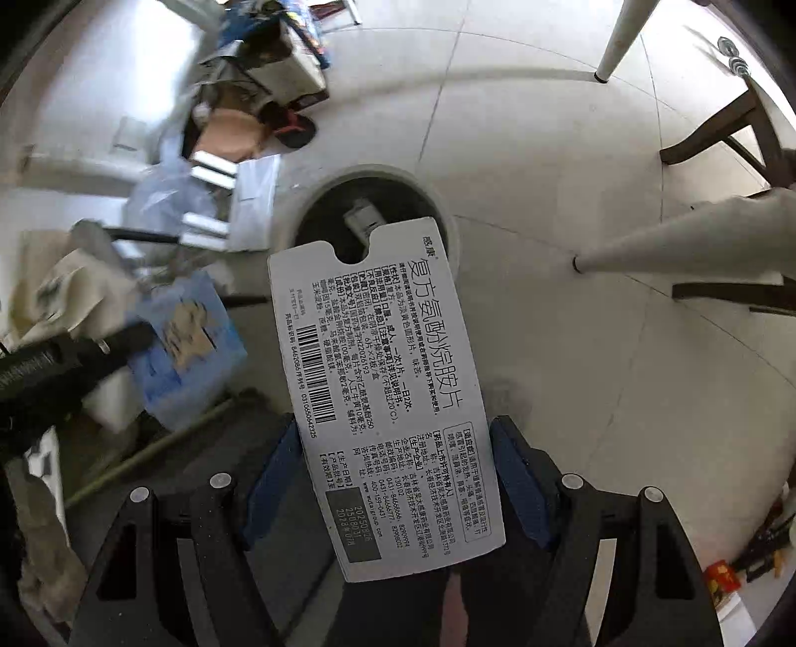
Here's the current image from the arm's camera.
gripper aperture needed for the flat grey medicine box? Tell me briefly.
About 2.8 inches.

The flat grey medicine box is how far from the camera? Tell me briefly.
About 4.5 inches from the camera.

